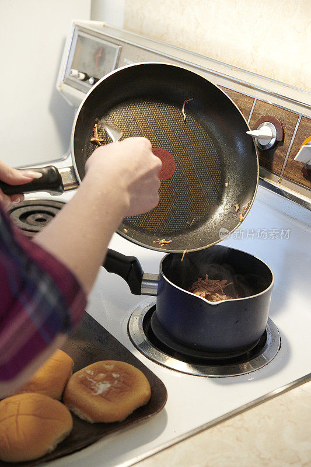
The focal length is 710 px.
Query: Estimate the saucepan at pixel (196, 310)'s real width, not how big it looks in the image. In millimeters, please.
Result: 151 millimeters
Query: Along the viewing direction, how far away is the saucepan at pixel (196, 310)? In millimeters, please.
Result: 945 millimeters
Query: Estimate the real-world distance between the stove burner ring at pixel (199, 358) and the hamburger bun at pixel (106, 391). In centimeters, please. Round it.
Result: 16 centimeters
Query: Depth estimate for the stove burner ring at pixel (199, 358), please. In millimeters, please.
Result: 985 millimeters
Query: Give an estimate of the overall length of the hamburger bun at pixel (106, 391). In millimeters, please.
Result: 108 millimeters
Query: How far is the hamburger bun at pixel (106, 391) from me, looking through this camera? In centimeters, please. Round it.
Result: 88 centimeters
